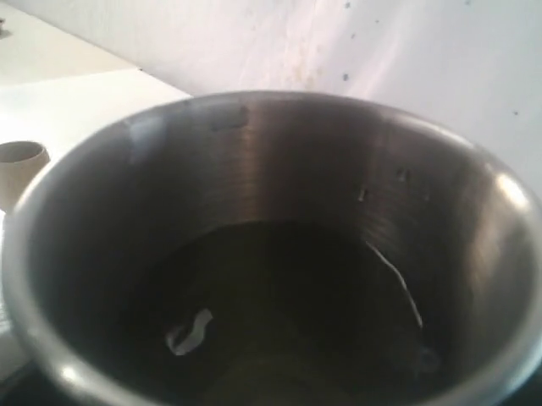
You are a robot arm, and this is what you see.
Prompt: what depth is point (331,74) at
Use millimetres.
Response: 726

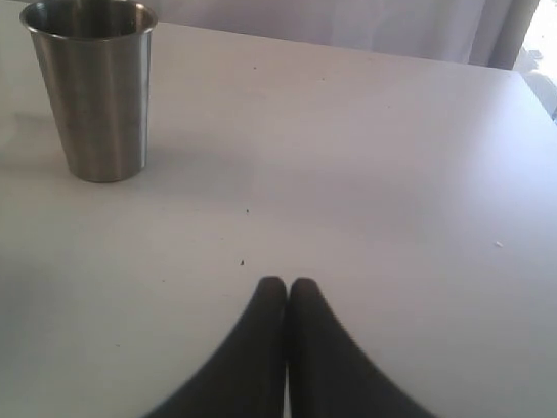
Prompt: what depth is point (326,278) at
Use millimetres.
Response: 350

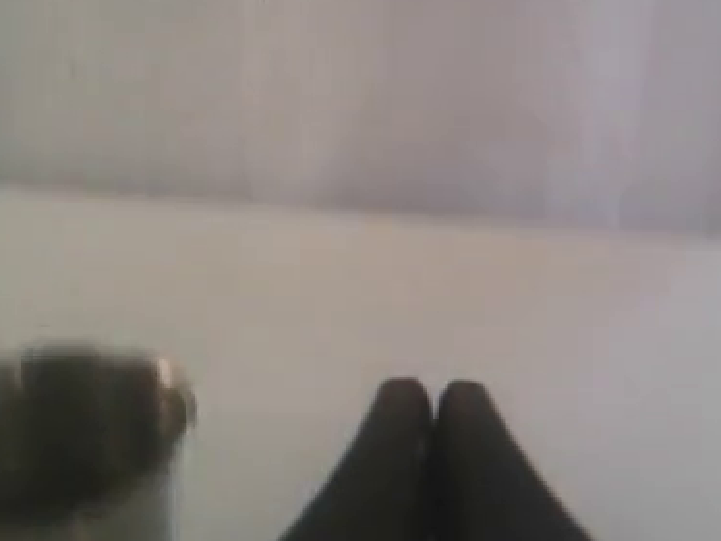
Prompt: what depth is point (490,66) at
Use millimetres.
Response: 750

